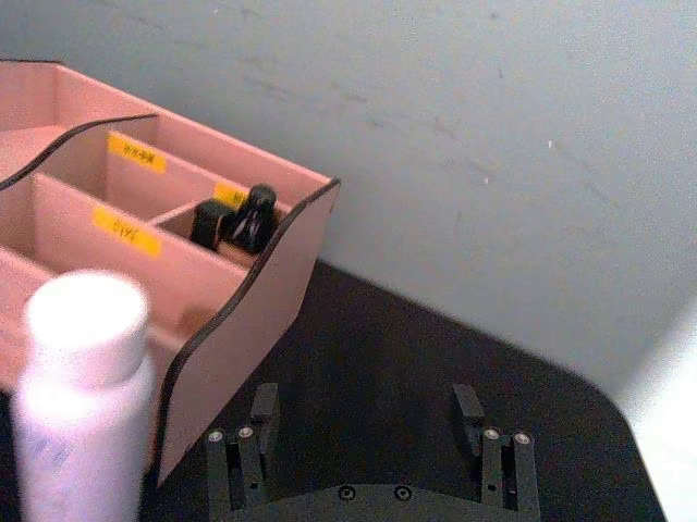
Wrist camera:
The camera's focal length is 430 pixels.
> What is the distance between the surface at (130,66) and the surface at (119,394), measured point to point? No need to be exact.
46 centimeters.
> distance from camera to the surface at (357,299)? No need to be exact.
45 centimeters.
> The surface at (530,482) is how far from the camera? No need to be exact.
12 centimeters.
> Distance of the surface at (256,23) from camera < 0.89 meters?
Yes.
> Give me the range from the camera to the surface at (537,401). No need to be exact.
40 centimeters.
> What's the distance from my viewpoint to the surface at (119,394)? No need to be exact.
14 centimeters.
